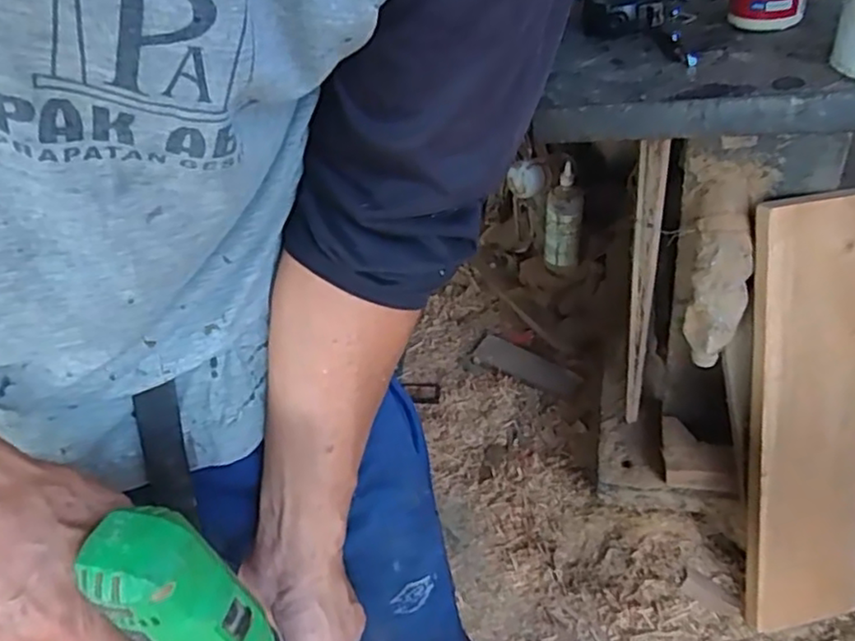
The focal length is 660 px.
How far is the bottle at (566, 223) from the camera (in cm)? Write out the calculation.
Edge pixels: (567, 160), (560, 272)
Physical size ≈ 28.0 cm
Size in the image = √((567 − 560)² + (272 − 160)²) = 112 px
Depth = focal length × physical size / size in the image = 660 × 28.0 / 112 = 165.0 cm
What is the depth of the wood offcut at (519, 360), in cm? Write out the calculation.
Edge pixels: (476, 345), (578, 387)
Physical size ≈ 24.6 cm
Size in the image = √((578 − 476)² + (387 − 345)²) = 110 px
Depth = focal length × physical size / size in the image = 660 × 24.6 / 110 = 147.6 cm
